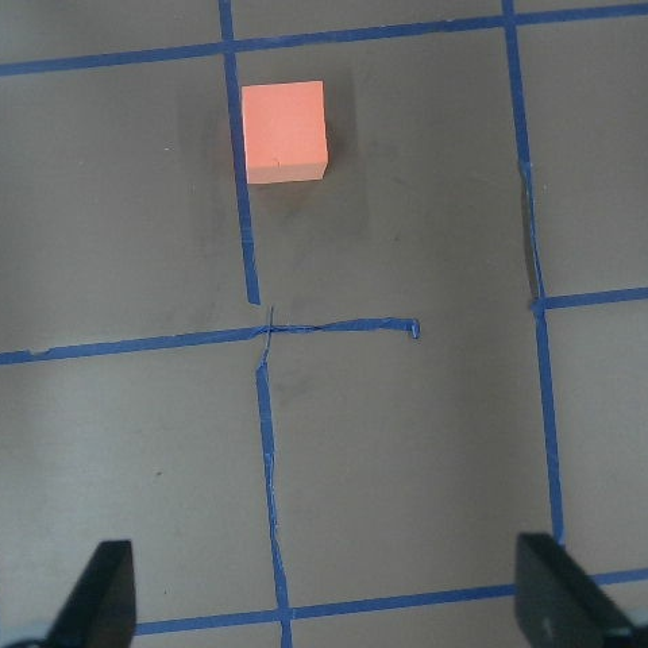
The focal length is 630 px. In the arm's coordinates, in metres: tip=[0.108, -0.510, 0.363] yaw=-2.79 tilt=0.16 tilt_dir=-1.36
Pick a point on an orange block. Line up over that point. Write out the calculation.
Orange block: at (285, 114)
Where the gripper would land: (284, 417)
Offset right in the image ~ 0.004 m
Offset up in the image ~ 0.231 m
Image right, in the arm's axes = (cos(yaw), sin(yaw)) = (cos(-2.79), sin(-2.79)) = (-0.939, -0.344)
Image up, in the arm's axes = (-sin(yaw), cos(yaw)) = (0.344, -0.939)
Move = offset right * image right + offset up * image up = 0.004 * (-0.939, -0.344) + 0.231 * (0.344, -0.939) = (0.076, -0.218) m
Goal = tip + move = (0.108, -0.510) + (0.076, -0.218) = (0.184, -0.728) m
Distance to move = sqrt(0.076**2 + (-0.218)**2) = 0.231 m
Lined up to begin with (within 0.02 m)? 0.231 >= 0.02, so no
